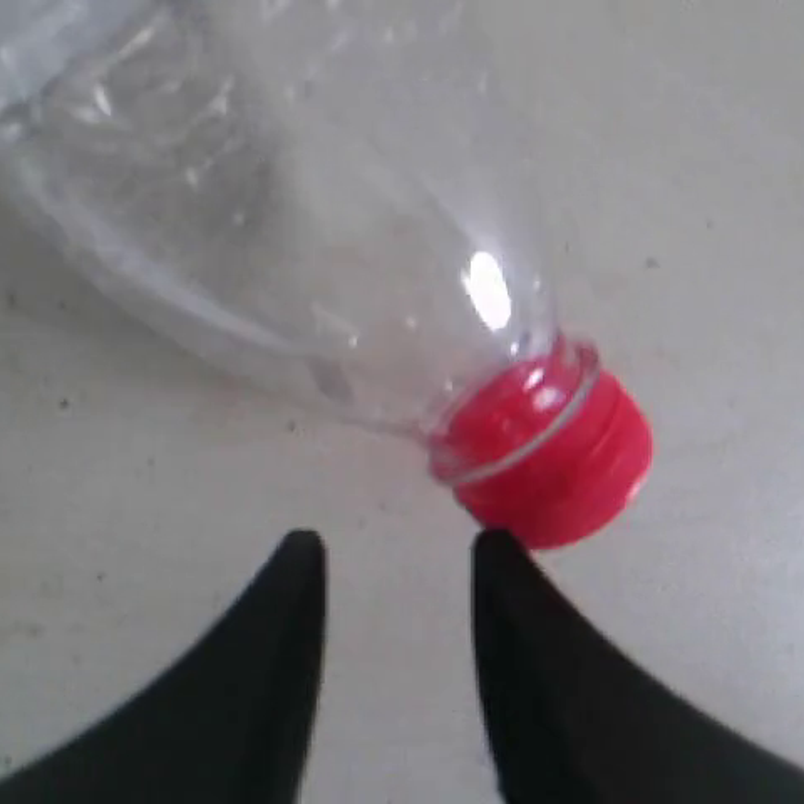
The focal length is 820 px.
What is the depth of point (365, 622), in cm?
15.6
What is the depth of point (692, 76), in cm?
17.5
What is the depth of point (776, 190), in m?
0.185
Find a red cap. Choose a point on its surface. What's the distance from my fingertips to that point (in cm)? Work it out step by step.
Where the fingertips would meet: at (420, 600), depth ≈ 12.0 cm
Red cap: at (555, 434), depth ≈ 11.8 cm
Ahead = object depth - fingertip depth = 11.8 - 12.0 = -0.2 cm
Right of the fingertips ≈ 1.9 cm
Down from the fingertips ≈ -2.4 cm
Distance = sqrt(ahead^2 + right^2 + down^2) = sqrt((-0.2)^2 + 1.9^2 + (-2.4)^2) = 3.1 cm
